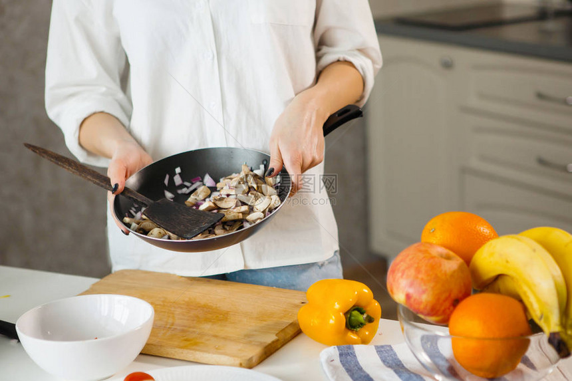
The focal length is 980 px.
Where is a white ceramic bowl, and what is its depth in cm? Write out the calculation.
Location: (86, 334)
Edge pixels: (21, 342), (151, 326)
Size in pixels = √((151 - 21)² + (342 - 326)²) = 131 px
Physical size ≈ 14.5 cm
Distance from the camera = focal length × physical size / size in pixels = 980 × 14.5 / 131 = 108.5 cm
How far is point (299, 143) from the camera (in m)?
1.292
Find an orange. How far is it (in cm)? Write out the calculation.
Location: (489, 334)
Edge pixels: (488, 378), (490, 293)
Size in pixels = √((490 - 488)² + (378 - 293)²) = 85 px
Physical size ≈ 8.0 cm
Distance from the camera = focal length × physical size / size in pixels = 980 × 8.0 / 85 = 92.2 cm
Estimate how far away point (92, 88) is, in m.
1.458
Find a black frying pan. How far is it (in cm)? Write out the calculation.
Location: (217, 170)
Edge pixels: (119, 218), (360, 114)
Size in pixels = √((360 - 119)² + (218 - 114)²) = 262 px
Physical size ≈ 36.1 cm
Distance from the camera = focal length × physical size / size in pixels = 980 × 36.1 / 262 = 135.0 cm
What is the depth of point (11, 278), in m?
1.398
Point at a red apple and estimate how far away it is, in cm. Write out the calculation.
Location: (429, 280)
Edge pixels: (391, 263), (465, 297)
Size in pixels = √((465 - 391)² + (297 - 263)²) = 81 px
Physical size ≈ 8.0 cm
Distance from the camera = focal length × physical size / size in pixels = 980 × 8.0 / 81 = 96.8 cm
